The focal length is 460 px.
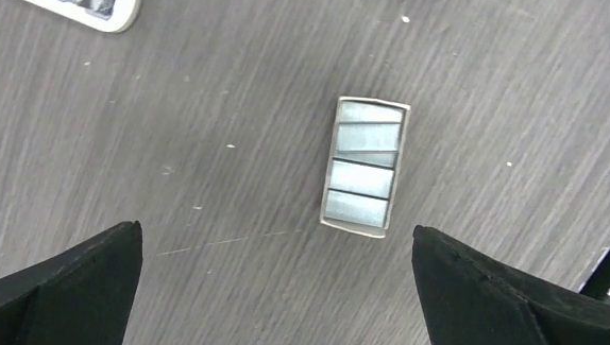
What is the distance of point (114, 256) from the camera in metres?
0.121

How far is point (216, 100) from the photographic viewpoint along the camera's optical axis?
0.687ft

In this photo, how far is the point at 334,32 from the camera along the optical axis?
20.1cm

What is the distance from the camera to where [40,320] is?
8.4 cm

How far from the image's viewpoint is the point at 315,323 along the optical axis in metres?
0.224

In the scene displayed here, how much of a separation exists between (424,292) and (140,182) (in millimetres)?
144

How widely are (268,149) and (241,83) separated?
0.105 feet

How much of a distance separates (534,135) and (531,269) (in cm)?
6.1

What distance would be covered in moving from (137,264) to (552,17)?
188 mm

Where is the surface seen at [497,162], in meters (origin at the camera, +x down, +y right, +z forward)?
(-0.004, 0.084, 0.205)

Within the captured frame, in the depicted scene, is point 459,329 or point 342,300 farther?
point 342,300

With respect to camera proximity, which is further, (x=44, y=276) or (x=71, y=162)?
(x=71, y=162)

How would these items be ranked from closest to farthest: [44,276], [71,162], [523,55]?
[44,276], [523,55], [71,162]

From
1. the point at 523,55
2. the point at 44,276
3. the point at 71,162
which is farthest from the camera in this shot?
the point at 71,162

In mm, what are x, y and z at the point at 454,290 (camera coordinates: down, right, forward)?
(29, 36, 113)

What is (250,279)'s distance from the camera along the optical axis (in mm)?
223

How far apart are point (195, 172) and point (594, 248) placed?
18.4 cm

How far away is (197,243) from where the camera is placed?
22.2 cm

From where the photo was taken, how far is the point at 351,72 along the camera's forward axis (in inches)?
7.99

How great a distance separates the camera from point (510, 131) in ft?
0.664

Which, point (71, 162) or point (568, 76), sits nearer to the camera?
point (568, 76)

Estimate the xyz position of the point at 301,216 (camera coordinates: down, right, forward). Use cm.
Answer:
(2.0, -0.2, 21.6)

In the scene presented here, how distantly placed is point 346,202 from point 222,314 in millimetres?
88
